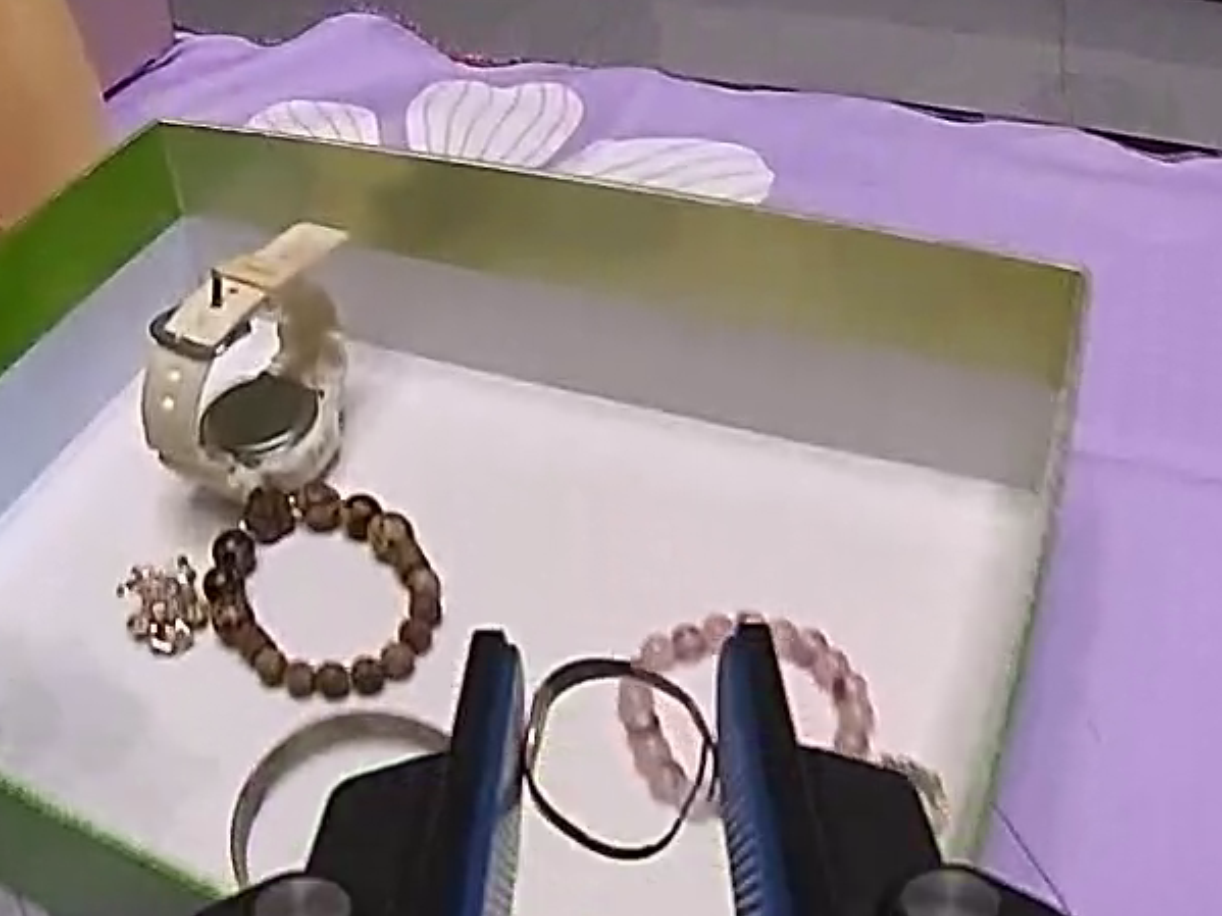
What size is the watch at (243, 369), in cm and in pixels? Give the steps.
Physical size ≈ 6.4 cm
Endpoints: (243, 256), (243, 498)
Apparent size = 498 - 256 = 242 px
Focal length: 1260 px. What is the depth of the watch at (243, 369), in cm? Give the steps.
Depth = focal length * physical size / apparent size = 1260 * 6.4 / 242 = 33.3 cm
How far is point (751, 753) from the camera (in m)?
0.100
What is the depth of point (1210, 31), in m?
1.618
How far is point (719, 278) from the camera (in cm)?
31.9
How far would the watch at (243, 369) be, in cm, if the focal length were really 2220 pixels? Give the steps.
Depth = focal length * physical size / apparent size = 2220 * 6.4 / 242 = 58.7 cm
